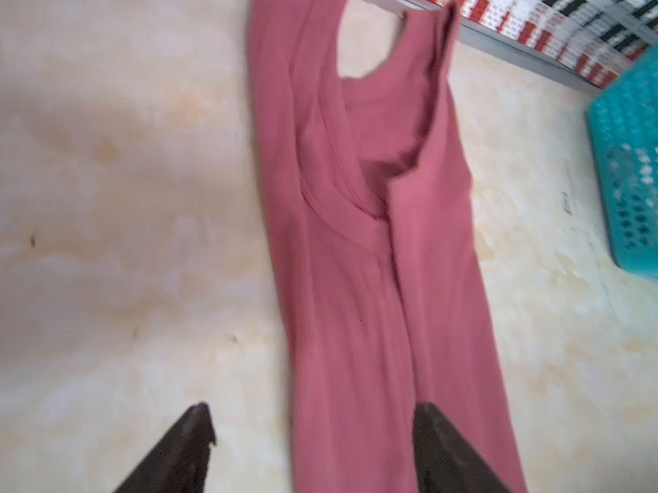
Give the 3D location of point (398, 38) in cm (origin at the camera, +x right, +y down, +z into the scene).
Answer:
(6.1, -17.4, 29.5)

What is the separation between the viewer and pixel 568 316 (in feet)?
1.01

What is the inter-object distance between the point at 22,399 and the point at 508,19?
52.2 cm

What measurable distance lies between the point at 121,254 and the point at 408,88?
241 mm

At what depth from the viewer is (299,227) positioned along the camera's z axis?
7.67 inches

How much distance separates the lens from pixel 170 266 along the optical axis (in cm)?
16.6

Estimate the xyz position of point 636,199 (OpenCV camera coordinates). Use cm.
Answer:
(29.9, -4.4, 34.6)

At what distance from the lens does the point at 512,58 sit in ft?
1.26

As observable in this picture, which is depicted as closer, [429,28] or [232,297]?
[232,297]

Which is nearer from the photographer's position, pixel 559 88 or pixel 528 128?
pixel 528 128

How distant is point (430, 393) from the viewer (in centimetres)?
20.9

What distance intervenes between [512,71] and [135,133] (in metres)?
0.38

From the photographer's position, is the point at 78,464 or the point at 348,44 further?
the point at 348,44

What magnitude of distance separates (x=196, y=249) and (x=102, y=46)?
0.12 m

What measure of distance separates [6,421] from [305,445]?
0.13m

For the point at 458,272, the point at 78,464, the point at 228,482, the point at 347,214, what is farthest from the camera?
the point at 458,272

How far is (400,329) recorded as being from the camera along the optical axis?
0.692 ft

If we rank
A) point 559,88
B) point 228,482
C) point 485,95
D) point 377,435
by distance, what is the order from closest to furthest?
point 228,482 < point 377,435 < point 485,95 < point 559,88

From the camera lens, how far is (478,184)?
29.5cm

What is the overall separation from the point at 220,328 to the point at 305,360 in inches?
1.90

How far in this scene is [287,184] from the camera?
0.652ft

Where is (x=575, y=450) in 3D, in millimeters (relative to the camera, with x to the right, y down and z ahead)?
(185, 144, 271)

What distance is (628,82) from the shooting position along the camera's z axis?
366 millimetres
